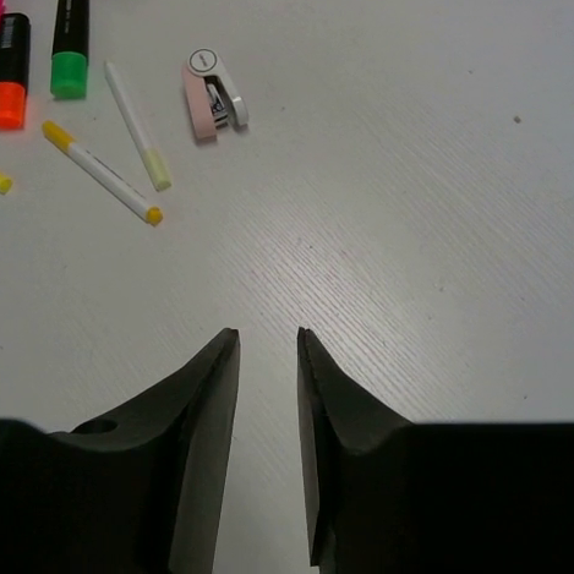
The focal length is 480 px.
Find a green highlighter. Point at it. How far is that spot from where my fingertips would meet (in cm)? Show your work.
Where the fingertips would meet: pixel (267, 340), depth ≈ 14.9 cm
Green highlighter: pixel (71, 29), depth ≈ 38.6 cm
Forward = object depth − fingertip depth = 38.6 − 14.9 = 23.7 cm
Right of the fingertips ≈ -17.0 cm
Down from the fingertips ≈ -22.6 cm
Distance = √(forward² + right² + down²) = √(23.7² + (-17.0)² + (-22.6)²) = 36.9 cm
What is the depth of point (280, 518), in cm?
30.4
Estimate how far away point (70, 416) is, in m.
0.32
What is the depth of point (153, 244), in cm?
35.2
